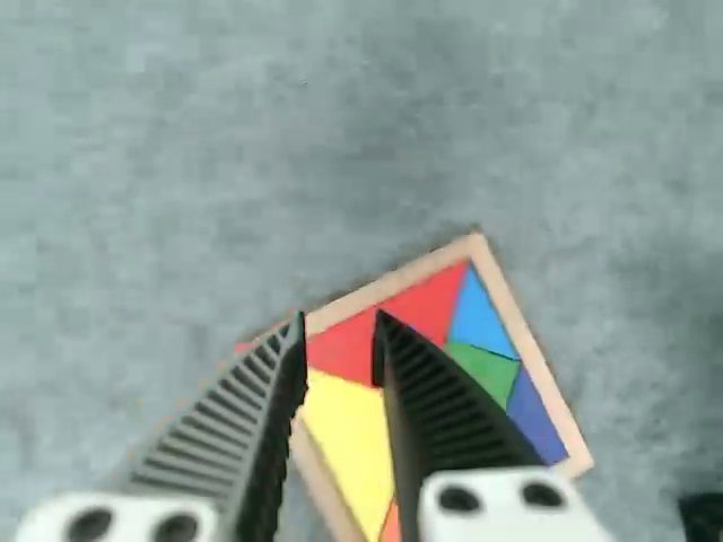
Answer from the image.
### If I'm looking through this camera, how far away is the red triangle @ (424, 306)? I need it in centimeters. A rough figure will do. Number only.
23

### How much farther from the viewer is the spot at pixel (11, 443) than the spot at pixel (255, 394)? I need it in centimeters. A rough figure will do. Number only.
13

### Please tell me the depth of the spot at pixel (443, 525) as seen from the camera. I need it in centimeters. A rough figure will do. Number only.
7

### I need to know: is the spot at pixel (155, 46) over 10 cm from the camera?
yes

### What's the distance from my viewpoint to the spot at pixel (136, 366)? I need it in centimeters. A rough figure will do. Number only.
23

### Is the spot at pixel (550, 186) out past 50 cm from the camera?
no

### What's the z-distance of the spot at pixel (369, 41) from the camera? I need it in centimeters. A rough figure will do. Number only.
24

